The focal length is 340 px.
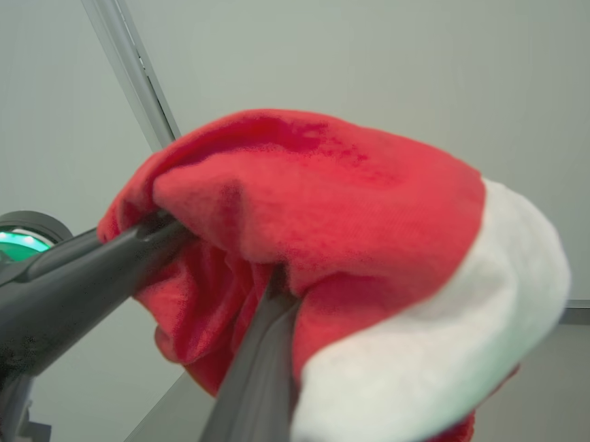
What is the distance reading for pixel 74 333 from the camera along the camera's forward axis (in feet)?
0.34

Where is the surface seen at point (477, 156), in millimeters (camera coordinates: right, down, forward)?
(322, -113, 581)

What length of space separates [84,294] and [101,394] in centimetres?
67.8

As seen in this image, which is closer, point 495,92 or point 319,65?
point 495,92

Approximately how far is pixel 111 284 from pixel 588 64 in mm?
649

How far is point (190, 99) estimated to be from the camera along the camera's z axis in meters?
0.79

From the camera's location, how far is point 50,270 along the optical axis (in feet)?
0.34

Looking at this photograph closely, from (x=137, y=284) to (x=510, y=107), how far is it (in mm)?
614

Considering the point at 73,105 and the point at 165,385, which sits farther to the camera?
the point at 165,385

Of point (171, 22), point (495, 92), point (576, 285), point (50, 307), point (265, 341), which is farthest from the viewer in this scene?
point (171, 22)

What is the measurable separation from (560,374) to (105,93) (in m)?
1.01

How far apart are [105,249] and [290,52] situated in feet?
2.08

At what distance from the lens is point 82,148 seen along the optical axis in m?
0.62

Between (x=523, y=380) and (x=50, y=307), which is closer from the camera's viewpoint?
(x=50, y=307)

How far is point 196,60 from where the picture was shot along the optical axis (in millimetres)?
734

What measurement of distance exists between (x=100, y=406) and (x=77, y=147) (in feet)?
1.61

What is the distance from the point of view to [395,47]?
0.56 meters

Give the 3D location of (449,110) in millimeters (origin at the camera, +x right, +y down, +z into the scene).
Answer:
(267, -191, 569)

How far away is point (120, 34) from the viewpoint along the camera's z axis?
28.34 inches

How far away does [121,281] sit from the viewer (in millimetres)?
106

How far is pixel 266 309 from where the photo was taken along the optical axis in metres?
0.08

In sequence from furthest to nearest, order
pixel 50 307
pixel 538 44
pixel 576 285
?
pixel 576 285, pixel 538 44, pixel 50 307

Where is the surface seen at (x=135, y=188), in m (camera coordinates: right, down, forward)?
(-0.049, -0.010, 0.102)
